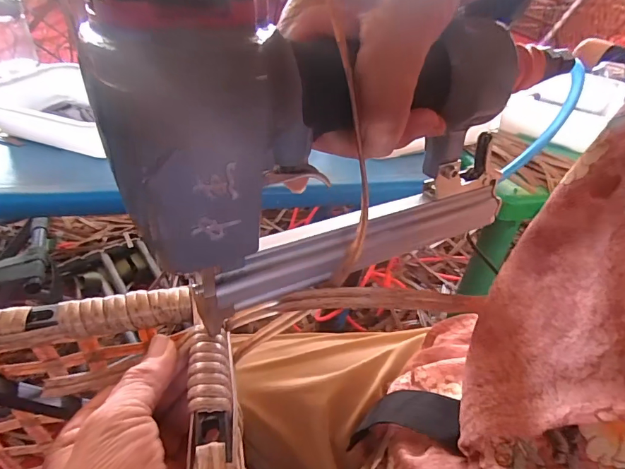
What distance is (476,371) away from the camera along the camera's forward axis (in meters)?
0.227

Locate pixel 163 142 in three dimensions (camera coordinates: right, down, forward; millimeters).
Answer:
(-48, -30, 136)

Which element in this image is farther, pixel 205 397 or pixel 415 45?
pixel 205 397

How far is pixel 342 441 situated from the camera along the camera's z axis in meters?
0.372

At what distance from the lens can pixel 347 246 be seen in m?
0.239

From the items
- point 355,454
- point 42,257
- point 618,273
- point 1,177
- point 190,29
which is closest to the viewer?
point 190,29

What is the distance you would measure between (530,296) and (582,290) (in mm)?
28

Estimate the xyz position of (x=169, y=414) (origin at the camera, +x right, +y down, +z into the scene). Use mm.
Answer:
(-82, 103, 242)

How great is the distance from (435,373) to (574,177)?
0.188 meters

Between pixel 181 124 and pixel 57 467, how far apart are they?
166 millimetres

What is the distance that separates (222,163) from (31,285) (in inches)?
28.62

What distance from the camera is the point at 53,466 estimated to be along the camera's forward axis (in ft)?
0.628

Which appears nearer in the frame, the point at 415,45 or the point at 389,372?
the point at 415,45

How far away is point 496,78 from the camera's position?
21.4cm

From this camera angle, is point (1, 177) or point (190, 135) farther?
point (1, 177)

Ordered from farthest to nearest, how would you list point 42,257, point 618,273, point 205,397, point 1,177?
point 42,257
point 1,177
point 205,397
point 618,273

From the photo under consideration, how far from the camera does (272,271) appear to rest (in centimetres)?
21.9

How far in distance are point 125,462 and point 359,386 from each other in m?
0.251

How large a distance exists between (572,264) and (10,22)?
1.004 m

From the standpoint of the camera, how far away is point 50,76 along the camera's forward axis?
745 millimetres

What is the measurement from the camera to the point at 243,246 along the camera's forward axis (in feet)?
0.589

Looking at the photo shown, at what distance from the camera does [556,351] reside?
0.184 metres

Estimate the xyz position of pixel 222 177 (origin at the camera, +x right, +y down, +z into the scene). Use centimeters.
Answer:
(-3.3, -2.1, 15.4)
